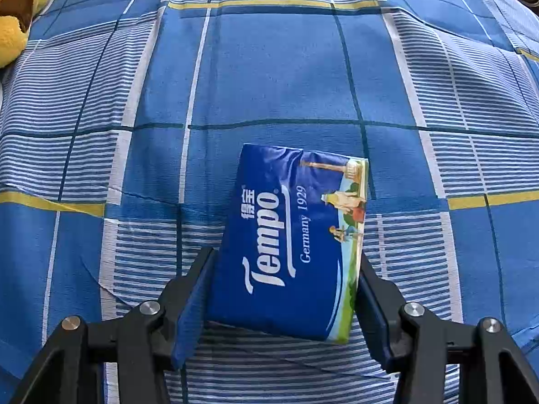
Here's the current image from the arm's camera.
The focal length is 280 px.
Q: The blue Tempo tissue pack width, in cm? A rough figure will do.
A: 5 centimeters
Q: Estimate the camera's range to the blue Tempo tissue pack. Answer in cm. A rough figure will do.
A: 9 centimeters
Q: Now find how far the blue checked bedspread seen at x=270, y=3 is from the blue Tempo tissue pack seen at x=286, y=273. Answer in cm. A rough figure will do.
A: 19 centimeters
